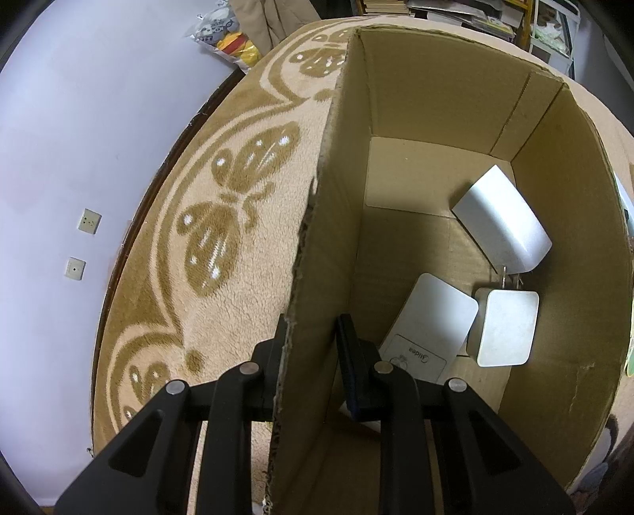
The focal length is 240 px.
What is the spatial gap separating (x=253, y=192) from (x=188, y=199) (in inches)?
3.83

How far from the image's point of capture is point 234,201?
22.9 centimetres

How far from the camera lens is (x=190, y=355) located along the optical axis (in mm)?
199

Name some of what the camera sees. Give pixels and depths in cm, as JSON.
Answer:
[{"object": "open brown cardboard box", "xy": [444, 119], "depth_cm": 14.3}]

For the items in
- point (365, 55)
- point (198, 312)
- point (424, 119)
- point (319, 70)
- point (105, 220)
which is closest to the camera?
point (365, 55)

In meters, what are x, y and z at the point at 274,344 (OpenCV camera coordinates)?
(-0.015, 0.034, 0.091)

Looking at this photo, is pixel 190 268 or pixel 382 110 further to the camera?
pixel 190 268

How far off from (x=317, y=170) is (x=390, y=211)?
0.114 m

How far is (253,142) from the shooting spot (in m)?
0.246

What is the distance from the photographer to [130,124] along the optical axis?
0.636m

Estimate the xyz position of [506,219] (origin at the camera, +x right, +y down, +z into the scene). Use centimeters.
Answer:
(11.0, -2.2, 10.6)

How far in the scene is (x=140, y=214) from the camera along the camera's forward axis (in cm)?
85.7

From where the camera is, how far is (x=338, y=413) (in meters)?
0.146

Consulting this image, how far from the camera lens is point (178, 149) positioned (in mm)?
886

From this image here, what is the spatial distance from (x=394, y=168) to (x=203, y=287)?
0.199 meters

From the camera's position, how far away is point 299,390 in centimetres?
7.9

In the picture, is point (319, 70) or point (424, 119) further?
point (319, 70)

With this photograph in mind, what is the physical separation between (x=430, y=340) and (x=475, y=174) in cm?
13.5
